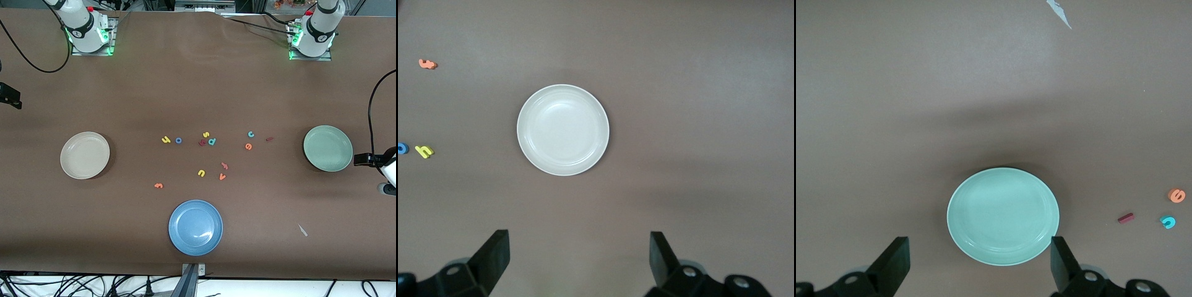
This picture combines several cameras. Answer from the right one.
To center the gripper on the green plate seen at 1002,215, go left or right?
right
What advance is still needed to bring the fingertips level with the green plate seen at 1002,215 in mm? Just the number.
271
